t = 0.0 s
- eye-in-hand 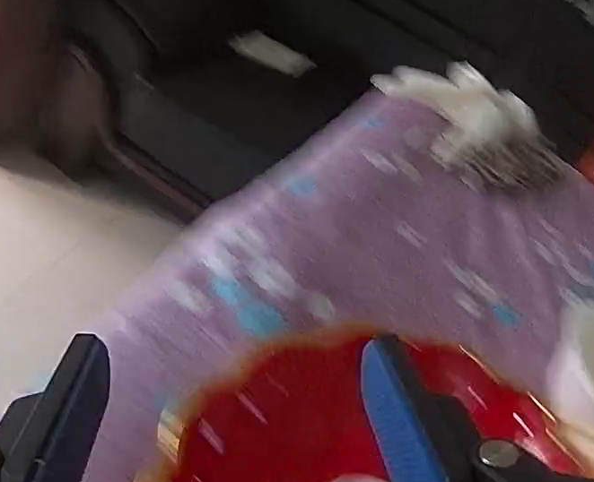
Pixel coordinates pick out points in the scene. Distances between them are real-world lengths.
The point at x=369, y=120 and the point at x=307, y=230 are 7.8 in apart.
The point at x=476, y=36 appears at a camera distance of 52.0 in.
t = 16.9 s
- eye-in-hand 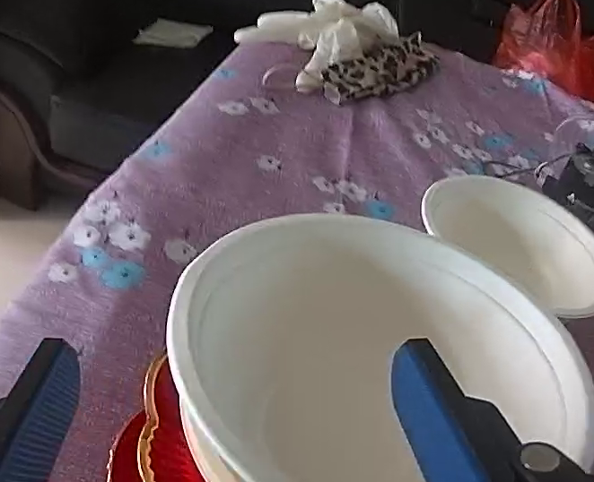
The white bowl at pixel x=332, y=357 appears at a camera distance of 8.3 in.
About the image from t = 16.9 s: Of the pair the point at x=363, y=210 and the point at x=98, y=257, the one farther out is the point at x=363, y=210.
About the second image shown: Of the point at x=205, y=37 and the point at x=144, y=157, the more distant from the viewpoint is the point at x=205, y=37.
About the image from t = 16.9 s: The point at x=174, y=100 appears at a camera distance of 45.1 in.
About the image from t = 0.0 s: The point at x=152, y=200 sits 55.1 in from the camera.
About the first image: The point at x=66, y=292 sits 43.7 in from the camera.
